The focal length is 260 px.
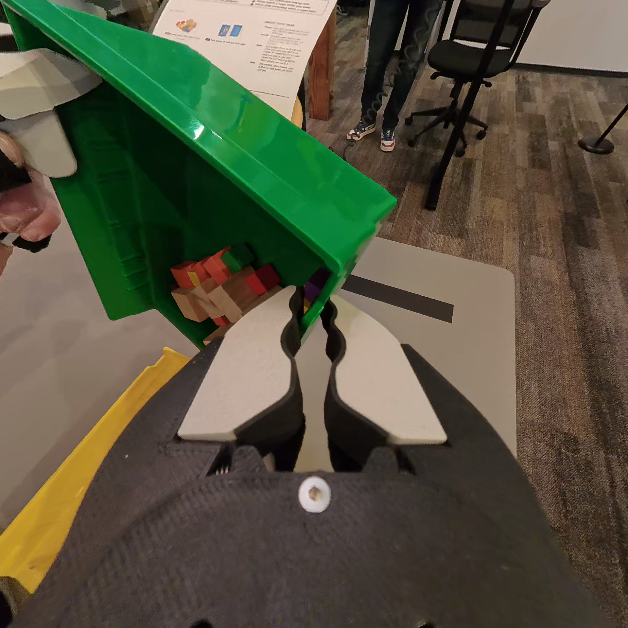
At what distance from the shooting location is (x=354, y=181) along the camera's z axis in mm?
133

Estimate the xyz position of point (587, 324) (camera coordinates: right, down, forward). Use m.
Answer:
(1.353, 0.053, 1.305)

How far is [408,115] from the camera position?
253.6 cm

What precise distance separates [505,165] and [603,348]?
156.4 centimetres

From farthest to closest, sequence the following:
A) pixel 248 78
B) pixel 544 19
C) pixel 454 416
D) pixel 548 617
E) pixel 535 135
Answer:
pixel 544 19 > pixel 535 135 > pixel 248 78 > pixel 454 416 > pixel 548 617

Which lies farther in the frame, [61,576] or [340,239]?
[340,239]

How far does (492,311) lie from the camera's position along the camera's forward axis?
0.543m

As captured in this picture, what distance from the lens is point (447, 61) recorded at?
1.784 m

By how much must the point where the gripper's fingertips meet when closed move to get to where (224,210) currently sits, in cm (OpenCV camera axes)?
(-7.4, -7.5, 7.2)

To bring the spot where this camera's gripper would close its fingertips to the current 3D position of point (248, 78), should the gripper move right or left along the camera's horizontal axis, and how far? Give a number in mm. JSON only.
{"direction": "left", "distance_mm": 98}

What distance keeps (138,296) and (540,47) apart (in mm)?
4743

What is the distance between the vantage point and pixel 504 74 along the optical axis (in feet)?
9.985

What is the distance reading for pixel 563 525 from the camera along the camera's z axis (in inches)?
35.53

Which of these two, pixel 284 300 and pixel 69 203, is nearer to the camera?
pixel 284 300

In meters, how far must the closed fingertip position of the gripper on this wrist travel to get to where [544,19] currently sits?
4.662

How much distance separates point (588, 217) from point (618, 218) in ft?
0.614

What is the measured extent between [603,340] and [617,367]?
5.42 inches

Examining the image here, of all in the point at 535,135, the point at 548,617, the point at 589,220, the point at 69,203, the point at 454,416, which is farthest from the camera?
the point at 535,135

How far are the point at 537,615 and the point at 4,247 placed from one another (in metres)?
0.329

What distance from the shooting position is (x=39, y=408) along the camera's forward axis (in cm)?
45.4

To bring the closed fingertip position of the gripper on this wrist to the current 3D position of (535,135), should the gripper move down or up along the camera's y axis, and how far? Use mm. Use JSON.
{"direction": "up", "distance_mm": 1551}

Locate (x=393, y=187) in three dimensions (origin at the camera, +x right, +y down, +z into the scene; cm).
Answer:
(58.0, -92.2, 192.8)

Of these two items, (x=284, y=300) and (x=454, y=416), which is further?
(x=284, y=300)

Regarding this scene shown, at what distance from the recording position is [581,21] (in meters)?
2.673

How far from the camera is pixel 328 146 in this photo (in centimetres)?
224.5

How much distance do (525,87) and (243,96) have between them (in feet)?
13.856

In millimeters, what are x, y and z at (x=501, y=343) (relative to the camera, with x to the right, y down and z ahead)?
(360, 57, 505)
